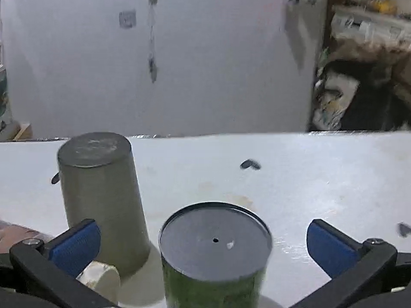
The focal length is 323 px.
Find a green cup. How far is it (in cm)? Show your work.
Pixel: (214, 261)
Edge pixels: (161, 256), (270, 256)
Size in pixels = 270 − 161 = 109 px
True size ≈ 6.8 cm
Distance from the camera = focal length × true size / size in pixels = 323 × 6.8 / 109 = 20.2 cm
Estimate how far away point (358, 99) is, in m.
1.105
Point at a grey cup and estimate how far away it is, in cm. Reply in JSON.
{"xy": [102, 199], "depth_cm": 24.2}
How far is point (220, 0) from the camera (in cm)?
96.8
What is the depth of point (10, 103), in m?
1.047
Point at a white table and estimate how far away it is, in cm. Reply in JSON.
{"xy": [334, 186], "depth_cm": 39.8}
